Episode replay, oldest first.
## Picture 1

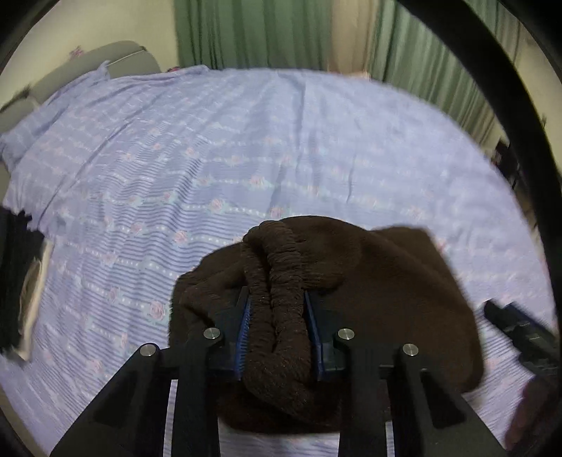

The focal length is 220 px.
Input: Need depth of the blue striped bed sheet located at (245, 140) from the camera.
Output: Looks like 37.9 cm.
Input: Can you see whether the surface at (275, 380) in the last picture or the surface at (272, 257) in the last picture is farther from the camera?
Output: The surface at (272, 257) in the last picture is the farther one.
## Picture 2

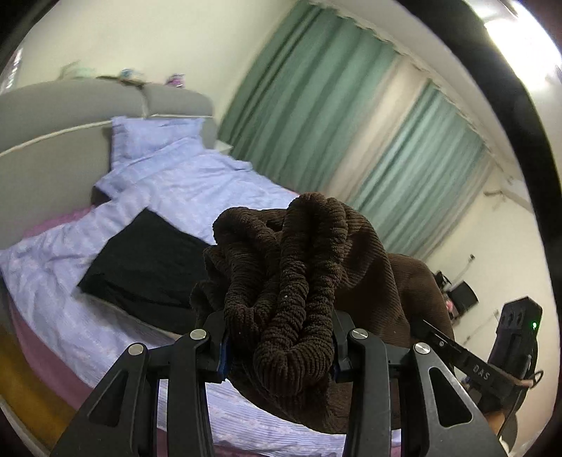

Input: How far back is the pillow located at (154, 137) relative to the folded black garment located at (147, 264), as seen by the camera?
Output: 36.0 cm more distance.
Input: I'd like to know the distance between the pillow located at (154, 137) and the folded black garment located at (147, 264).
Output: Straight line: 68.0 cm.
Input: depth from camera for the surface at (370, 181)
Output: Depth: 232.0 cm.
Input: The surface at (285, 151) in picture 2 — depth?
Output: Estimated at 234.6 cm.
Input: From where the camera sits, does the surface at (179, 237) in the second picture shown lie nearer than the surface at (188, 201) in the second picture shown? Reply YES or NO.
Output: YES
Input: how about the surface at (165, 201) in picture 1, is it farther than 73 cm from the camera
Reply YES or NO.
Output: NO
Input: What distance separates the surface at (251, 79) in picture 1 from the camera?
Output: Somewhere near 71.1 cm.
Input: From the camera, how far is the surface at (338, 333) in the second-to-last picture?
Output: 7.5 cm.
